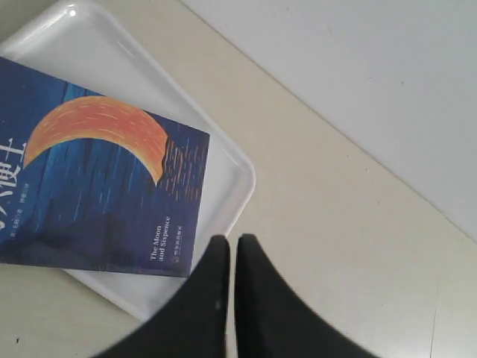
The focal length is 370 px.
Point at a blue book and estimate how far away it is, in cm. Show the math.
Location: (101, 175)
Endpoints: (90, 269), (104, 96)
Apparent size = √((104 - 90)² + (269 - 96)²) = 174 px
Actual size ≈ 14.6 cm
Depth = focal length · actual size / apparent size = 370 · 14.6 / 174 = 31.0 cm
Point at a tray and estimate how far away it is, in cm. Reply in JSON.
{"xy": [75, 42], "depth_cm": 33.3}
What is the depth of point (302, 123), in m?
0.485
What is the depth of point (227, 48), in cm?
43.3
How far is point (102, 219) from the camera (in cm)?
30.7
